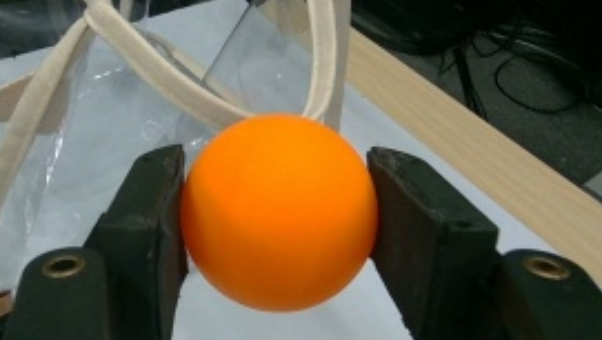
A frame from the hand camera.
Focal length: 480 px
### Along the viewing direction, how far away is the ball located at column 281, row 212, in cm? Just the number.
8.2

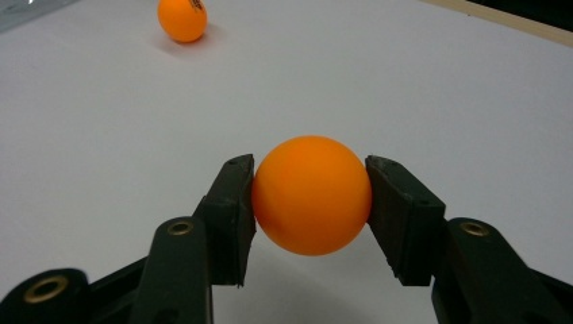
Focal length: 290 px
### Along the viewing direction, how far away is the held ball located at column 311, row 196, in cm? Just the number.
8.1

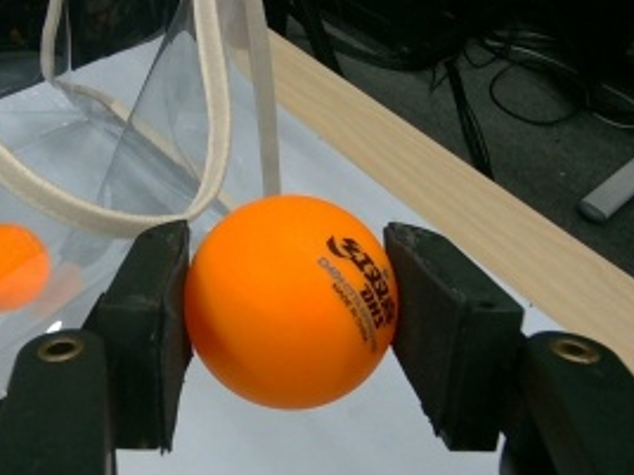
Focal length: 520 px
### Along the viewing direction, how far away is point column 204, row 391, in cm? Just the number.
28.6

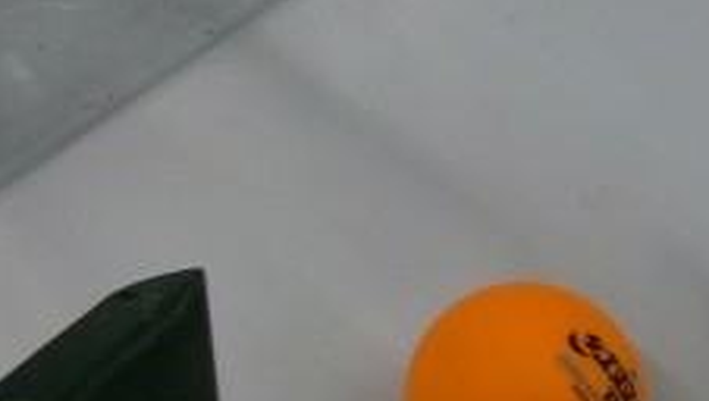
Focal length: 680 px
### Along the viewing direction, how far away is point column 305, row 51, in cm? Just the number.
19.3

